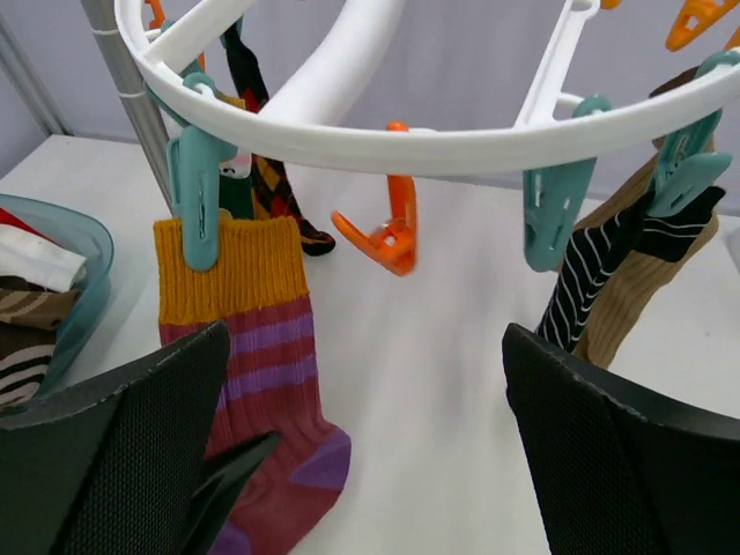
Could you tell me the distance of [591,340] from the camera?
283 mm

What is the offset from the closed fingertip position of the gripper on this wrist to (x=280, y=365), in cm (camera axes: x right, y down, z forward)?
(-4.3, 2.7, 7.8)

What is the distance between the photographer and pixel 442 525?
1.208 feet

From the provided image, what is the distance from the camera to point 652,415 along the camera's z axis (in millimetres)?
74

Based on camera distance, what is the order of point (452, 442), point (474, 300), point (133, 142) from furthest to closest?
point (133, 142) > point (474, 300) > point (452, 442)

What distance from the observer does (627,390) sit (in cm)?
9.0

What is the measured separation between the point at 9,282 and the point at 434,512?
443mm

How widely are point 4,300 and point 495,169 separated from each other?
1.445 ft

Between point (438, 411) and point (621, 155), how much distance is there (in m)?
0.417

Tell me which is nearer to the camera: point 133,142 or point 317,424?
point 317,424

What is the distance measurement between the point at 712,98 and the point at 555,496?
14.0cm

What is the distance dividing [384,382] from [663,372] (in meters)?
0.278

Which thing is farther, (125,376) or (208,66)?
(208,66)

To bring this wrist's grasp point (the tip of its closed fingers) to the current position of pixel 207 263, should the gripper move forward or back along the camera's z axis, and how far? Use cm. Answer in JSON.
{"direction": "forward", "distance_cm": 4.7}

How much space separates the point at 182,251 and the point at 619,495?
178mm

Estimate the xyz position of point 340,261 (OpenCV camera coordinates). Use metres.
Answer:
(-0.038, -0.018, 0.548)

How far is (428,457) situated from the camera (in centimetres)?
40.2

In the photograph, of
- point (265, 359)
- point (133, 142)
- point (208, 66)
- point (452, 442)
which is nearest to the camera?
point (265, 359)

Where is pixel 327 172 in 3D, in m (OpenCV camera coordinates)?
(-0.063, -0.150, 0.653)

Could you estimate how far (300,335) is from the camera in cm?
22.8

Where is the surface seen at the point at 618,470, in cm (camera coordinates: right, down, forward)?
(4.3, 3.3, 7.7)

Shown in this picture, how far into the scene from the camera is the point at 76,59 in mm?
652

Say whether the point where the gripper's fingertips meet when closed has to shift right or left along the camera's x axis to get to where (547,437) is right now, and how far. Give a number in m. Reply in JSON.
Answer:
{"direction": "right", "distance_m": 0.045}

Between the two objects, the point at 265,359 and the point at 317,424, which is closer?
the point at 265,359

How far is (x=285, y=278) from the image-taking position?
0.719ft

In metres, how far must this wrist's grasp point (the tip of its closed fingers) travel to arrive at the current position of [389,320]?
0.346

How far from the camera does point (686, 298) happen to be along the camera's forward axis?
502 millimetres
